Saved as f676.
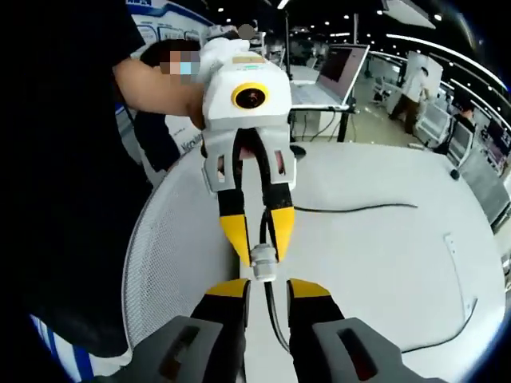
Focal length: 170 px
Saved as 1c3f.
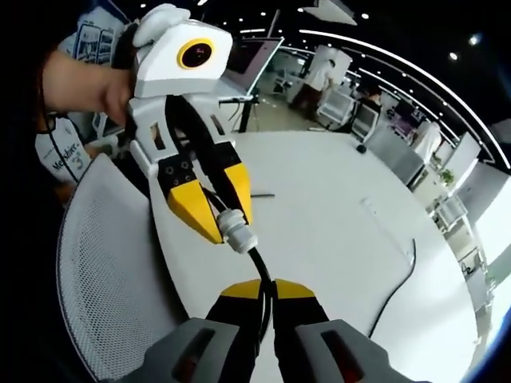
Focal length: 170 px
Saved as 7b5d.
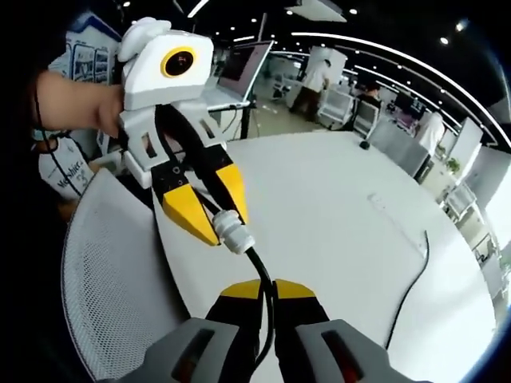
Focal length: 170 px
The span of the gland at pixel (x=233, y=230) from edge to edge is 1.9 cm.
